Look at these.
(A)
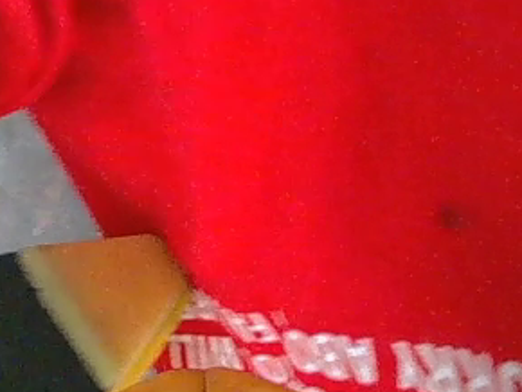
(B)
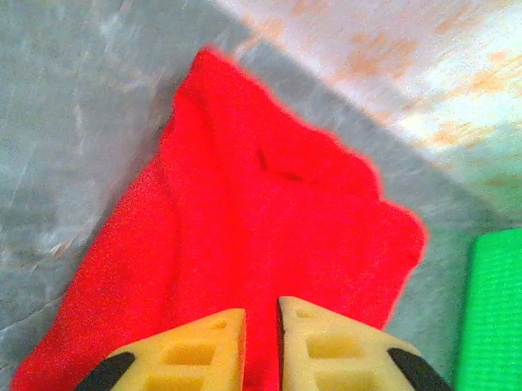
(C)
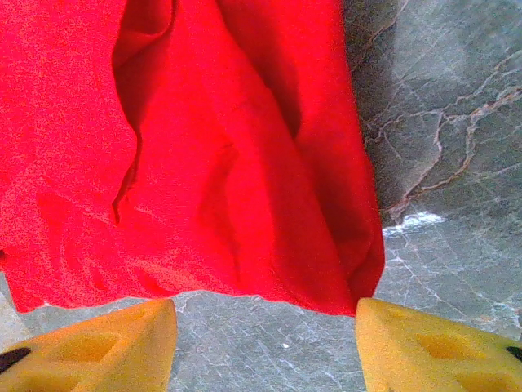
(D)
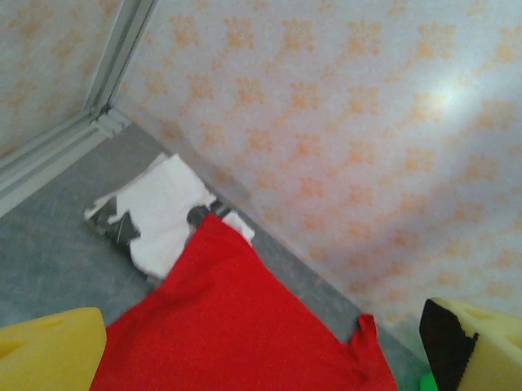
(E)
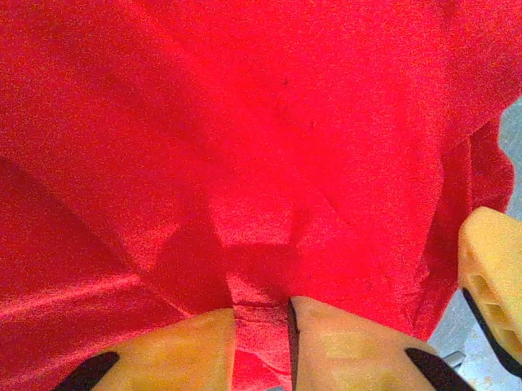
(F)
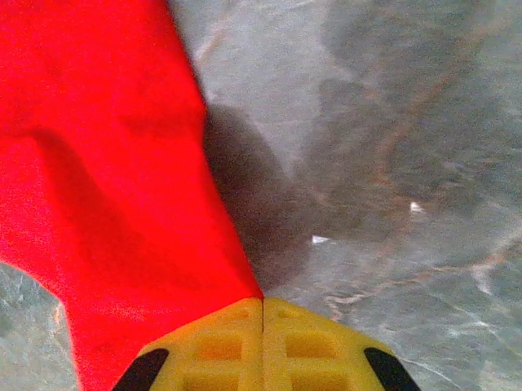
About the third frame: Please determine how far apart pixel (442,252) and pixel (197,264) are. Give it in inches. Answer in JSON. {"result_in": 3.6}
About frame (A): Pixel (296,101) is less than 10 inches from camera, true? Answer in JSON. {"result": true}
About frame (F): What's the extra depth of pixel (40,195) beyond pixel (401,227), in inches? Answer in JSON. {"result_in": 1.8}
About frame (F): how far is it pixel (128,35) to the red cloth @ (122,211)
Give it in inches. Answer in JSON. {"result_in": 2.7}
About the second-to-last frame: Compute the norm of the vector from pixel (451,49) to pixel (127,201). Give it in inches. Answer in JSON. {"result_in": 4.7}
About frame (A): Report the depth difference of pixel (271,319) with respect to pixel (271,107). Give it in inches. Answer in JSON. {"result_in": 1.0}
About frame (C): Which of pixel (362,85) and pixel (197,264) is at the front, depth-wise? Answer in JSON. {"result": "pixel (362,85)"}
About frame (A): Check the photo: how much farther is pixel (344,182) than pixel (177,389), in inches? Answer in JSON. {"result_in": 1.1}
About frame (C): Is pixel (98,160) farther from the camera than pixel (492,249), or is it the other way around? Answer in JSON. {"result": "pixel (98,160)"}
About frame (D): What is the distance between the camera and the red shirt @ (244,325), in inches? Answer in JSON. {"result_in": 21.8}
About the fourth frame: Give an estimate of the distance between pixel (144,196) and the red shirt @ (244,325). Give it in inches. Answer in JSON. {"result_in": 11.0}
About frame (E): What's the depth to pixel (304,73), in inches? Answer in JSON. {"result_in": 3.4}
